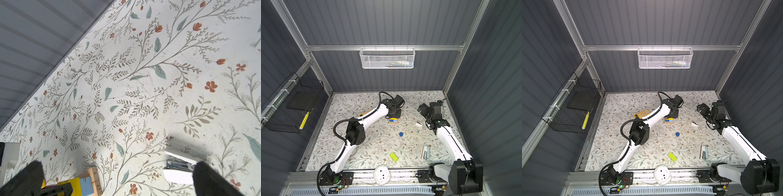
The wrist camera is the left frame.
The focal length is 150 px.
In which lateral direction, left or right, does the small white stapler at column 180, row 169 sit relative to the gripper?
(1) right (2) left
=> (1) right
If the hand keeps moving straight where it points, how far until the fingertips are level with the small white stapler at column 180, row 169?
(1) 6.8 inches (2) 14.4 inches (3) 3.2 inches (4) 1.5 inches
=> (3) 3.2 inches
